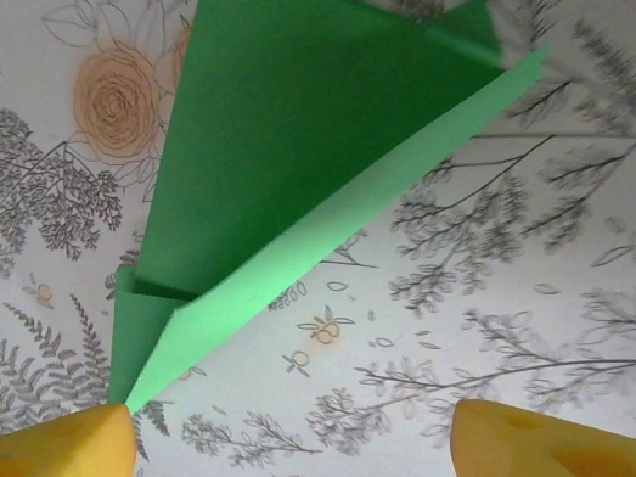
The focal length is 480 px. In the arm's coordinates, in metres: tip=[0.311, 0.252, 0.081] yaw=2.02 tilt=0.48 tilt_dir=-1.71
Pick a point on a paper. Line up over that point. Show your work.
Paper: pixel (321, 100)
Going straight down, the gripper lands at: (374, 320)
Error right in the picture ~ -0.017 m
Error up in the picture ~ 0.069 m
Picture right, in the arm's axes = (cos(yaw), sin(yaw)) = (cos(2.02), sin(2.02)) = (-0.434, 0.901)
Picture up, in the arm's axes = (-sin(yaw), cos(yaw)) = (-0.901, -0.434)
Move = error right * picture right + error up * picture up = -0.017 * (-0.434, 0.901) + 0.069 * (-0.901, -0.434) = (-0.055, -0.045) m
Goal = tip + move = (0.311, 0.252) + (-0.055, -0.045) = (0.256, 0.207) m
Distance to move = sqrt((-0.055)**2 + (-0.045)**2) = 0.071 m
Lined up already (within 0.02 m)? 0.071 >= 0.02, so no
